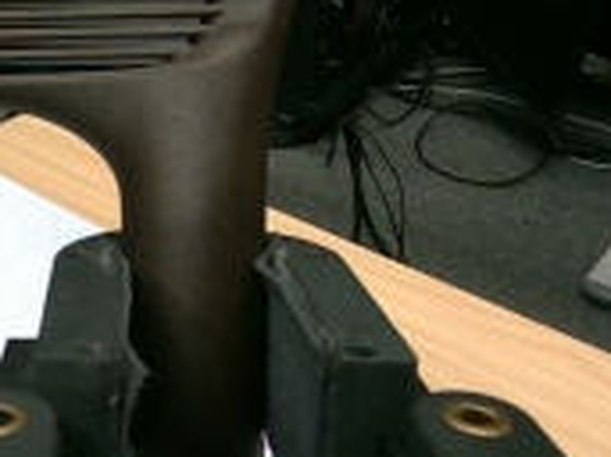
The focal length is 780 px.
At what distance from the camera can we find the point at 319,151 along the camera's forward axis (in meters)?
1.709

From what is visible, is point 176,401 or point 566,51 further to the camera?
point 566,51

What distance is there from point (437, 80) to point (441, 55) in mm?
98

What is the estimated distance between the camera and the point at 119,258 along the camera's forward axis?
9.3cm

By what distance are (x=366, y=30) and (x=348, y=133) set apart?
0.889 ft

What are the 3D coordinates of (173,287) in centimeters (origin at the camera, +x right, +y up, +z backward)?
(-1.6, -0.7, -9.2)

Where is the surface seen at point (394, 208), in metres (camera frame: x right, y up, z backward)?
(0.160, 0.036, -1.570)

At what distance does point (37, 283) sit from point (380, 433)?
355 millimetres

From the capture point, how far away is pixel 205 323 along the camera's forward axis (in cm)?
9.3

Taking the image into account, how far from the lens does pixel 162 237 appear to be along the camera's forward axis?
0.302 ft

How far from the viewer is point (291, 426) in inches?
3.35

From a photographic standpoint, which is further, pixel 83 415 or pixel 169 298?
pixel 169 298

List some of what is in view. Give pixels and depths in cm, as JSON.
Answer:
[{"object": "dark brown comb", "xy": [184, 148], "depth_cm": 9.1}]

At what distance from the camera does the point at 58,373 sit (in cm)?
7.0

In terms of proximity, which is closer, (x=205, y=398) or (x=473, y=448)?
(x=473, y=448)

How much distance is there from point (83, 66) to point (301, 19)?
1566 mm

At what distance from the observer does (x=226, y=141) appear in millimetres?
92

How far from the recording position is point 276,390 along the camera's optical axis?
0.300ft
